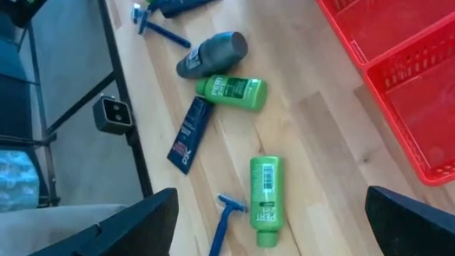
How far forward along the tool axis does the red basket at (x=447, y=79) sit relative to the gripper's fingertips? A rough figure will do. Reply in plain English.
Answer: The forward offset of the red basket at (x=447, y=79) from the gripper's fingertips along the gripper's axis is 17 cm.
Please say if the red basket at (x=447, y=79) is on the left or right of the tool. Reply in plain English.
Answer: Relative to the end effector, the red basket at (x=447, y=79) falls on the right.
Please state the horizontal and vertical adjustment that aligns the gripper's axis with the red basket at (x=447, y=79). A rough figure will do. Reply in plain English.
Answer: The alignment correction needed for the red basket at (x=447, y=79) in gripper coordinates is 17 cm right and 3 cm up.
